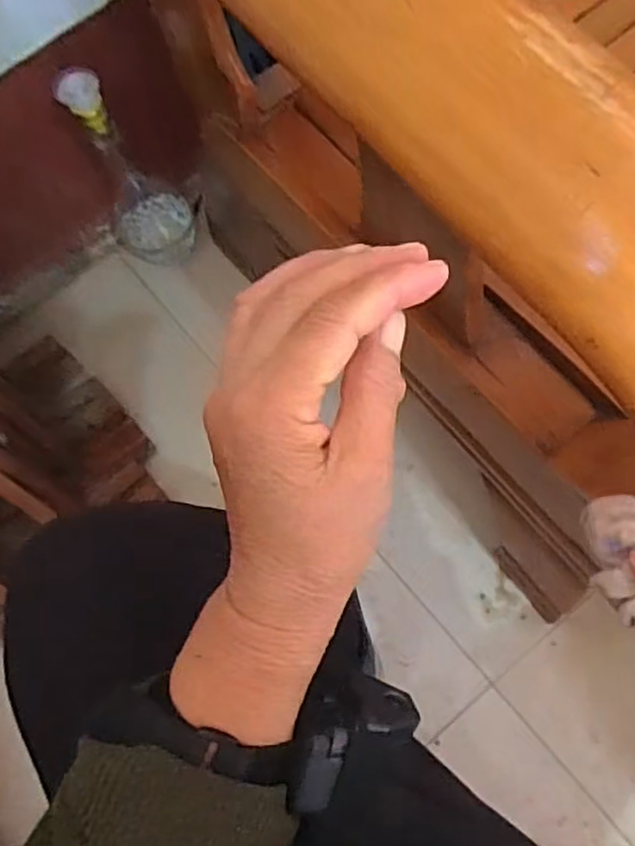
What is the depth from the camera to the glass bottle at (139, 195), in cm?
85.7
